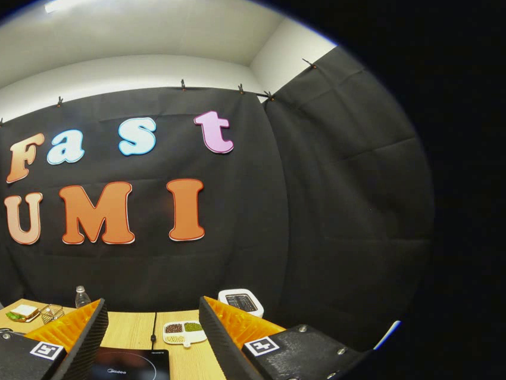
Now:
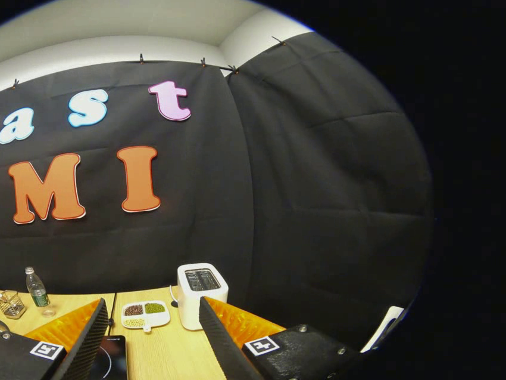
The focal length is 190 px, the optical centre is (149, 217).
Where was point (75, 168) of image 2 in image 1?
[127, 197]
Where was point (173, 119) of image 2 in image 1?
[218, 151]
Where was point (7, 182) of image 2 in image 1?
[57, 203]
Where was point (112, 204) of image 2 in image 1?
[160, 232]
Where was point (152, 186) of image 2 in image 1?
[197, 217]
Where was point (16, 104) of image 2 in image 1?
[64, 124]
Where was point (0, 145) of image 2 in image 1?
[50, 165]
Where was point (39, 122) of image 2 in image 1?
[89, 146]
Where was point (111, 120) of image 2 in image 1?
[159, 151]
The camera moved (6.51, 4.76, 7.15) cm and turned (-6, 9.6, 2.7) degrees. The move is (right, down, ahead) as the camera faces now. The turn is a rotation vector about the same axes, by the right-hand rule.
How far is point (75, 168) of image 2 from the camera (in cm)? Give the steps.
Match in image 1: (127, 197)
Lens distortion: too large to triangulate
Estimated depth ≈ 74.0 cm
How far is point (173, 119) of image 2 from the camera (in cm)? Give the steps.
Match in image 1: (218, 151)
Lens distortion: too large to triangulate
Estimated depth ≈ 77.1 cm
